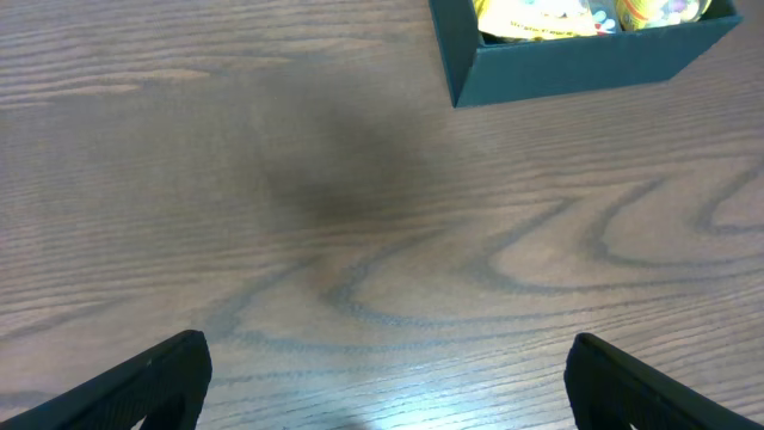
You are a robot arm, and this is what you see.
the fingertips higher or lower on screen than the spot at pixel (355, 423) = higher
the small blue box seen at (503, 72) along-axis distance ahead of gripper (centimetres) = 23.9
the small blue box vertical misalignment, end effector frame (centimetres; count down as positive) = -4.1
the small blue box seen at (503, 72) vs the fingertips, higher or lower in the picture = higher
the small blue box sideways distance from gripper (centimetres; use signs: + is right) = +8.9
